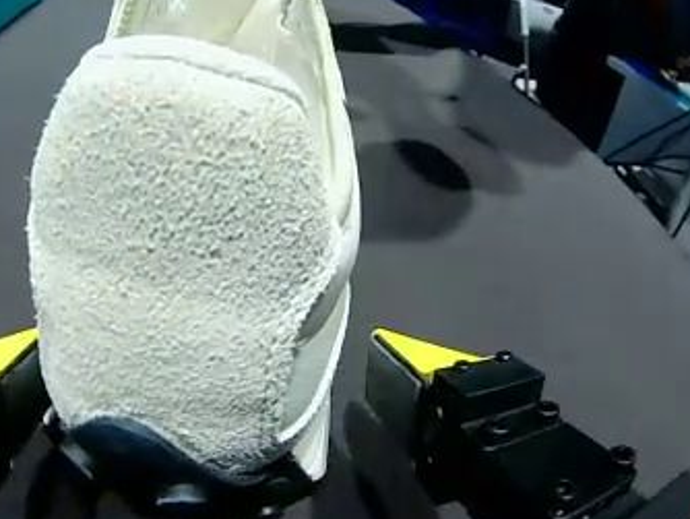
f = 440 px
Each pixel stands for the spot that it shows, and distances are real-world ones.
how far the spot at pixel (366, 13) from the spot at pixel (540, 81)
approximately 124.1 cm

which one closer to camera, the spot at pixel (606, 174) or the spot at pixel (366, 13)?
the spot at pixel (606, 174)

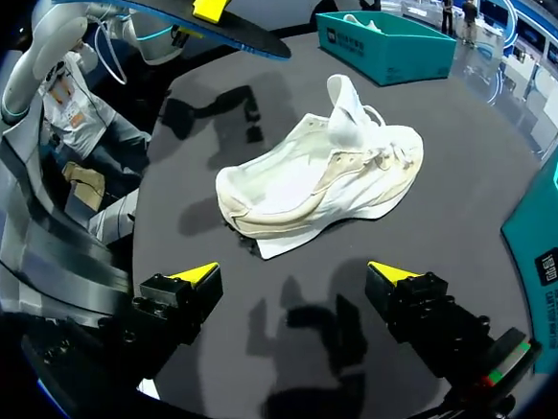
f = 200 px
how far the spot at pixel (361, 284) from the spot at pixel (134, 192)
approximately 89.6 cm

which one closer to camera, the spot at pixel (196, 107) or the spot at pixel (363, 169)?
the spot at pixel (363, 169)

